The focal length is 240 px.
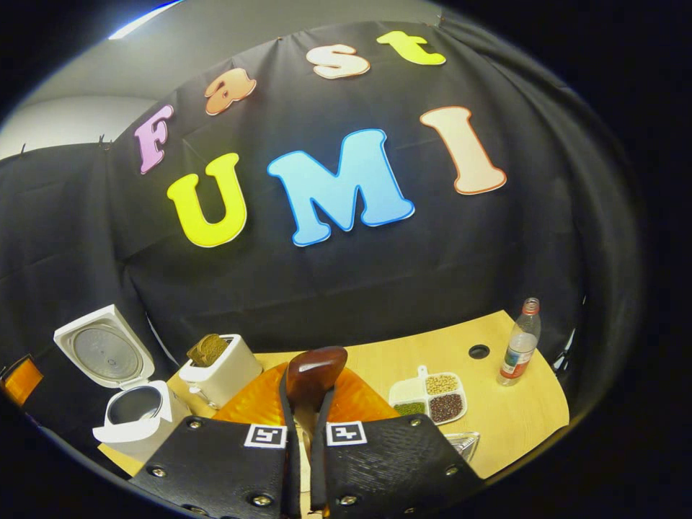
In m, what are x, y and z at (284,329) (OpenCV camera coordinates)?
(-0.208, 0.276, 0.756)

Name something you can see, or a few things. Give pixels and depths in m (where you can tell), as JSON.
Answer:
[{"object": "worktop", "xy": [510, 418]}, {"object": "wooden spoon", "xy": [312, 375], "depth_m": 0.091}]

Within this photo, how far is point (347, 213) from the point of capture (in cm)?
66.1

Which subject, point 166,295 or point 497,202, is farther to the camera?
point 166,295

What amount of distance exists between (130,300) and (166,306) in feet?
0.63

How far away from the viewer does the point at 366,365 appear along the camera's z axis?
2.009ft

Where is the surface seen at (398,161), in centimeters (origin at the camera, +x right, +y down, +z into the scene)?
(16.4, -32.0, 61.9)

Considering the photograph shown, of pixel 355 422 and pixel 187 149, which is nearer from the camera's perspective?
pixel 355 422

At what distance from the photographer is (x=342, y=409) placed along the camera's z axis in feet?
0.27

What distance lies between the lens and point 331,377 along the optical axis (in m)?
0.10

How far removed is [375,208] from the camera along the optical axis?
654mm

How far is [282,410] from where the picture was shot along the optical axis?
78 mm

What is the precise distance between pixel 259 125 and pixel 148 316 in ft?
3.49

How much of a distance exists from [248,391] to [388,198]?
0.64 m

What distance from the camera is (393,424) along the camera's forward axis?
0.07m

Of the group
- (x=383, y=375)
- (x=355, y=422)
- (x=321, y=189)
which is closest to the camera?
(x=355, y=422)

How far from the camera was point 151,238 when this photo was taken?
0.69 meters

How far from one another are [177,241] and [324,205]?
1.859ft
